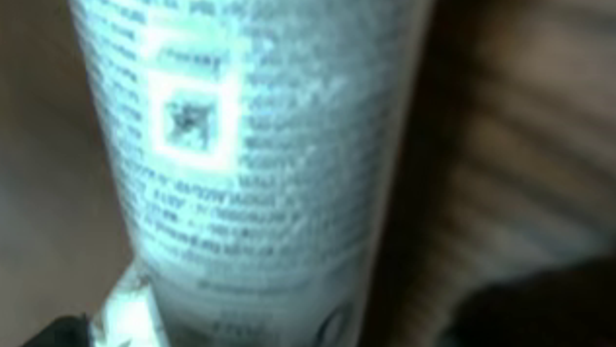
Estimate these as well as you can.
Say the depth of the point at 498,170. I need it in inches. I'd say 3.4 in.
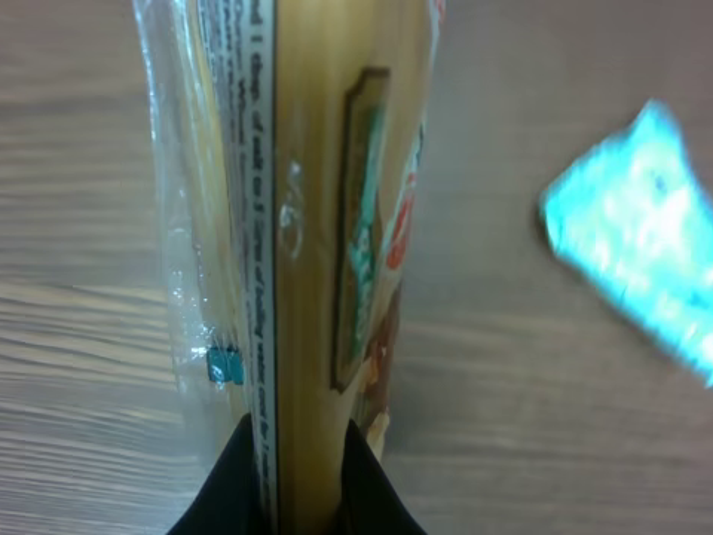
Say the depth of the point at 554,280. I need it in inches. I'd say 10.7 in.
